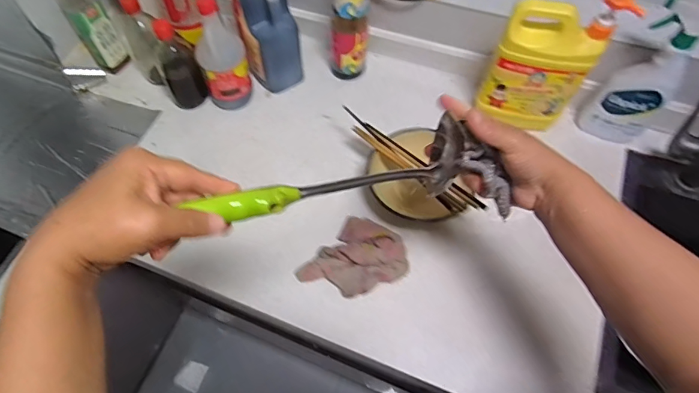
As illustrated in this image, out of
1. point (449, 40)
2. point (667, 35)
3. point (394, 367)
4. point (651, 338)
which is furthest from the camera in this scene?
point (449, 40)

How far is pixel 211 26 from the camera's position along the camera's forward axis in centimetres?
72.1

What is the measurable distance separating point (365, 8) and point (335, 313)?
54.0 centimetres

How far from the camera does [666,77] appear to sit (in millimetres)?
738

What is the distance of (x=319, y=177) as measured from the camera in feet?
2.64

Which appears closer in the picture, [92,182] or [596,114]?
[92,182]

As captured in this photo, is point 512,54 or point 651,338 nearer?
point 651,338

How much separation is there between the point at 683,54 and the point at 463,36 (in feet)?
1.15

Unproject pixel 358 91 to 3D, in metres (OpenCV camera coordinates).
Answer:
(0.013, -0.217, 0.905)

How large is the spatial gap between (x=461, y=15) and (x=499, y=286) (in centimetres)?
52.7

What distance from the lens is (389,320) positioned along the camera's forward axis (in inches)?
25.90

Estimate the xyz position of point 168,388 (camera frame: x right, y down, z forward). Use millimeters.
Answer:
(-668, 705, 1454)

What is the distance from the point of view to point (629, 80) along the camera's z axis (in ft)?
2.53

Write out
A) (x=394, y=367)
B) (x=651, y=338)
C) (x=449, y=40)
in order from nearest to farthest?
(x=651, y=338) < (x=394, y=367) < (x=449, y=40)

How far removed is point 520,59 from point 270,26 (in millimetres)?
433

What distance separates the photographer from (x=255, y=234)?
0.71 m

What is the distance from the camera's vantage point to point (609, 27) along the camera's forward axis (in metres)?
0.68

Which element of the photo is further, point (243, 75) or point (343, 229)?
point (243, 75)

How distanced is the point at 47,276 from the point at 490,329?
60.2 cm

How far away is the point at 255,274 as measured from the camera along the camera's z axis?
68.3cm

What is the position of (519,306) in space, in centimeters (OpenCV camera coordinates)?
(25.9, 17.2, 67.5)

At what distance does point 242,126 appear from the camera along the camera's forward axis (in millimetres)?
846
